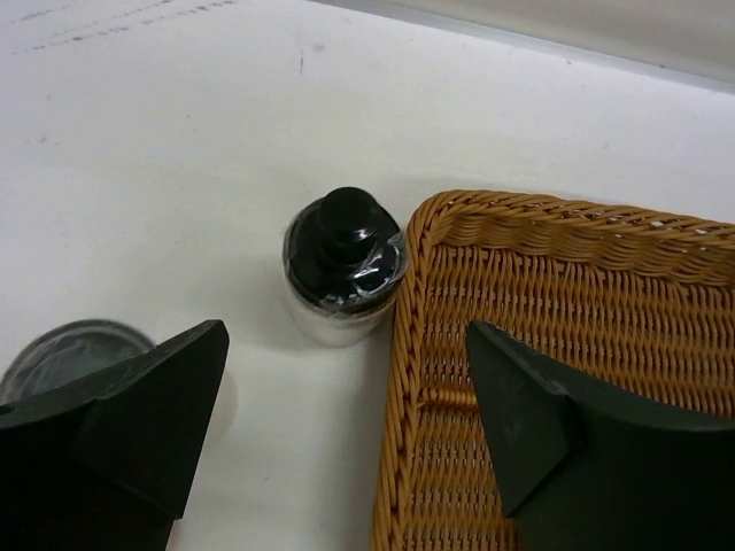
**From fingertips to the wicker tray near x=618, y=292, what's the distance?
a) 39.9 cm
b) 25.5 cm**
b) 25.5 cm

